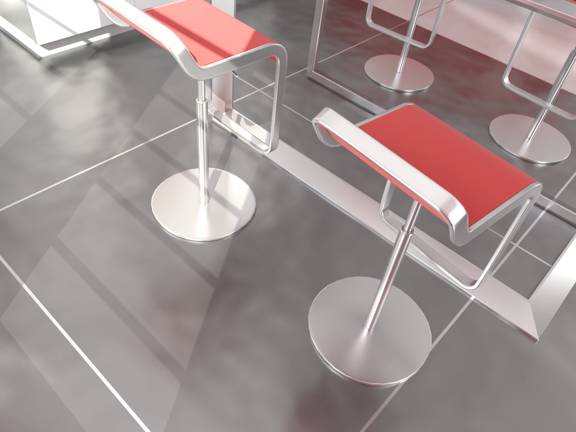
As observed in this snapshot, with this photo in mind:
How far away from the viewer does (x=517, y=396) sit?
1.57 metres

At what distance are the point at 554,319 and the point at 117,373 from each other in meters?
1.51

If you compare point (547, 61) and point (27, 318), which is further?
point (547, 61)

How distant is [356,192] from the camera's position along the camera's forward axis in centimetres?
211

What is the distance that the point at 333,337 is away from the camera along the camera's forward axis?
5.39ft

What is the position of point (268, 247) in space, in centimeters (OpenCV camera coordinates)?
(-8, 12, 191)

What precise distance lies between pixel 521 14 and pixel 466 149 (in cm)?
327

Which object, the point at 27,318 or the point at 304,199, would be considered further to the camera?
the point at 304,199

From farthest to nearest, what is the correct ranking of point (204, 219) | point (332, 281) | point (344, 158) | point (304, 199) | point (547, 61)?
point (547, 61)
point (344, 158)
point (304, 199)
point (204, 219)
point (332, 281)

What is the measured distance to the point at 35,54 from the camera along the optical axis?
106 inches

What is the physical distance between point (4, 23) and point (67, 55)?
16.9 inches

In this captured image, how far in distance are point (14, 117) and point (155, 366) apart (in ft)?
4.87

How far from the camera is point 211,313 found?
1.68 metres

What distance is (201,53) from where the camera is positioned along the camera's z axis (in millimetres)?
1409

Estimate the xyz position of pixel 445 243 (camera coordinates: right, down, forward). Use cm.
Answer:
(64, 11, 202)

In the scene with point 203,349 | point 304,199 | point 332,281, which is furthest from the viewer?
point 304,199

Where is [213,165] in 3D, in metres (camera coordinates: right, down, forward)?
(-0.33, -0.23, 2.22)

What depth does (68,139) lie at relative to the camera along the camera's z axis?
7.36ft

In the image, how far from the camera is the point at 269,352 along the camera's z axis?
5.23 feet

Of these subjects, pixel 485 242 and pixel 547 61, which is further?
pixel 547 61

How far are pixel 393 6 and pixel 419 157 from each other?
293 centimetres

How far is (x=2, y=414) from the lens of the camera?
1.38 m

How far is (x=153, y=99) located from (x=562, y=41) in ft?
9.49
